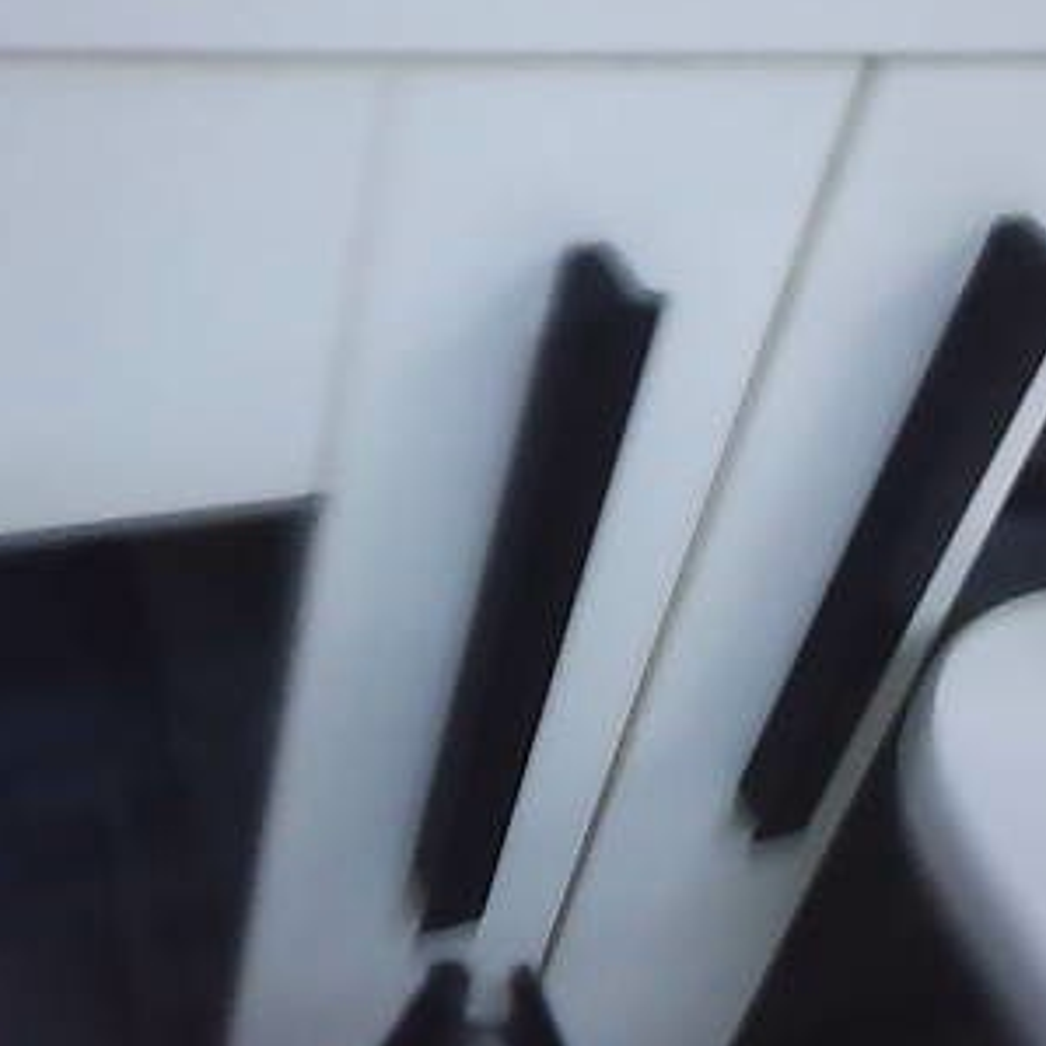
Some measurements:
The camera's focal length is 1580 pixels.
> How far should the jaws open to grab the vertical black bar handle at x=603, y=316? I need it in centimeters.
about 1.5 cm
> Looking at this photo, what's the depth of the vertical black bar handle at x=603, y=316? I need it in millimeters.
about 216 mm
